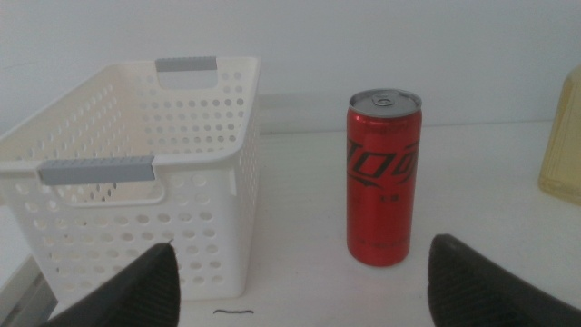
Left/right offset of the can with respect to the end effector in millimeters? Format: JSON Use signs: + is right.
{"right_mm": 65}

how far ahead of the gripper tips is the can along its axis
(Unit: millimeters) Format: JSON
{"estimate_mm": 186}

